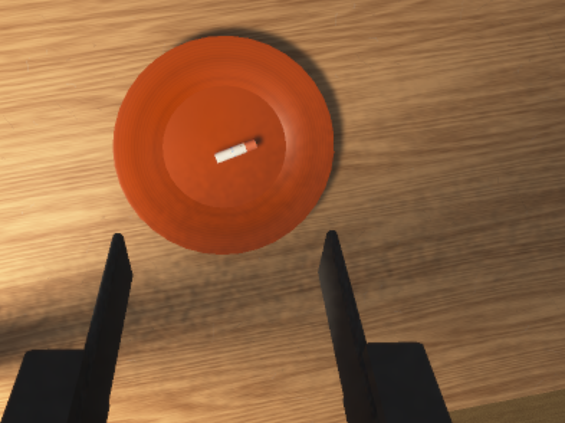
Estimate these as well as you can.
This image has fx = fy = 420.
from the fingertips, is the plate near (212, 118) under 0.1 m away
Answer: no
sideways move needed to align with the battery near (236, 150)?
Answer: 0.010 m right
What forward advance puts the fingertips level with the battery near (236, 150)?
Answer: 0.249 m
Given the gripper's current pointing direction, how far ahead of the fingertips is pixel (178, 180)?
Answer: 0.240 m
In which direction and by how much should the end effector translate sideways to align with pixel (319, 15)?
Answer: 0.097 m right
To get my fingers lined up with pixel (178, 180), which way and how far do I move sideways?
Answer: 0.050 m left
